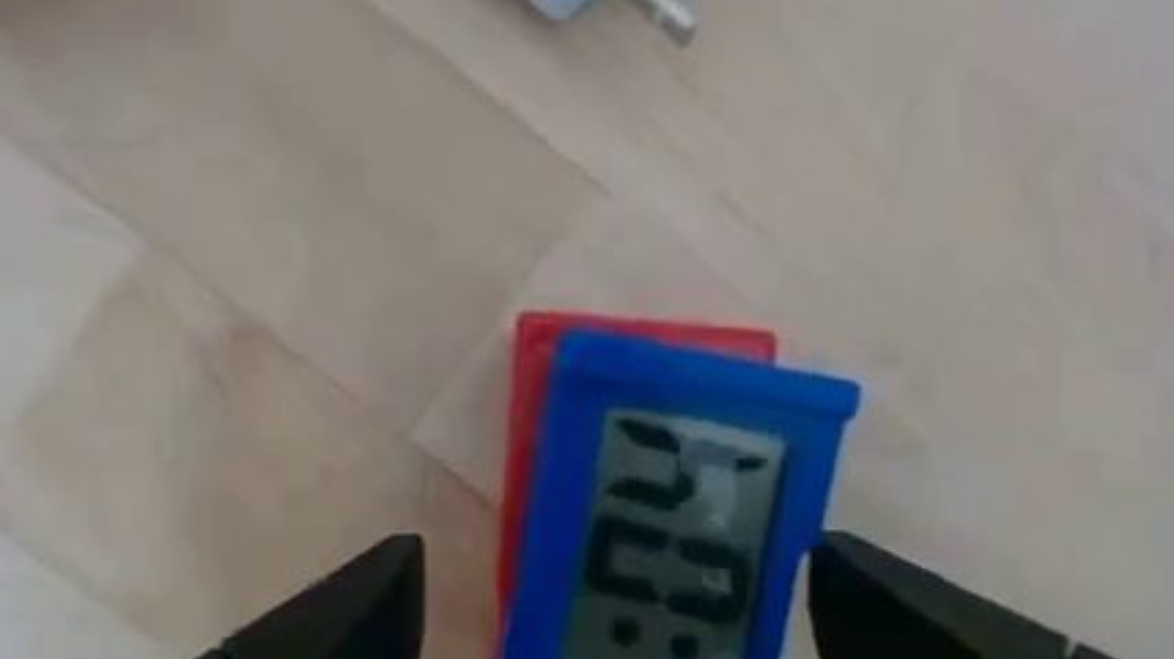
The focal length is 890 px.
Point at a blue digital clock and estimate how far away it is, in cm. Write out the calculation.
Pixel: (692, 437)
Edge pixels: (519, 591), (780, 644)
Apparent size = sqrt((780 - 519)^2 + (644 - 591)^2) = 266 px
True size ≈ 3.1 cm
Depth = focal length * true size / apparent size = 890 * 3.1 / 266 = 10.4 cm
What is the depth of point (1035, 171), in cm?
13.3
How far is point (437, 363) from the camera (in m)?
0.13
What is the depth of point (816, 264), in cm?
13.3
